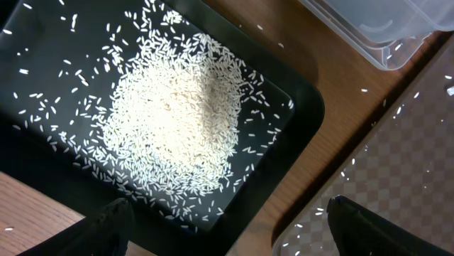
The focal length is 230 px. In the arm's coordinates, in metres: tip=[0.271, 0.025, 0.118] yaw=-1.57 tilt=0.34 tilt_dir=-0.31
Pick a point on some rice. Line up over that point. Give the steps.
Rice: at (174, 135)
Spot straight below the gripper: (214, 147)
Gap right in the picture ≈ -0.037 m
Gap up in the picture ≈ 0.012 m
Picture right, in the arm's axes = (cos(yaw), sin(yaw)) = (cos(-1.57), sin(-1.57)) = (0.001, -1.000)
Picture up, in the arm's axes = (-sin(yaw), cos(yaw)) = (1.000, 0.001)
Move = gap right × picture right + gap up × picture up = -0.037 × (0.001, -1.000) + 0.012 × (1.000, 0.001) = (0.012, 0.037) m
New position = tip + move = (0.271, 0.025) + (0.012, 0.037) = (0.283, 0.062) m
Distance to move = √(0.012² + 0.037²) = 0.039 m
Lined up to begin with (within 0.02 m)? 0.039 ≥ 0.02, so no
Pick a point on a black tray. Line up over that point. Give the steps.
Black tray: at (35, 142)
Spot straight below the gripper: (214, 147)
Gap right in the picture ≈ -0.160 m
Gap up in the picture ≈ 0.006 m
Picture right, in the arm's axes = (cos(yaw), sin(yaw)) = (cos(-1.57), sin(-1.57)) = (0.001, -1.000)
Picture up, in the arm's axes = (-sin(yaw), cos(yaw)) = (1.000, 0.001)
Move = gap right × picture right + gap up × picture up = -0.160 × (0.001, -1.000) + 0.006 × (1.000, 0.001) = (0.006, 0.160) m
New position = tip + move = (0.271, 0.025) + (0.006, 0.160) = (0.277, 0.185) m
Distance to move = √(0.006² + 0.160²) = 0.160 m
Lined up to begin with (within 0.02 m)? 0.160 ≥ 0.02, so no
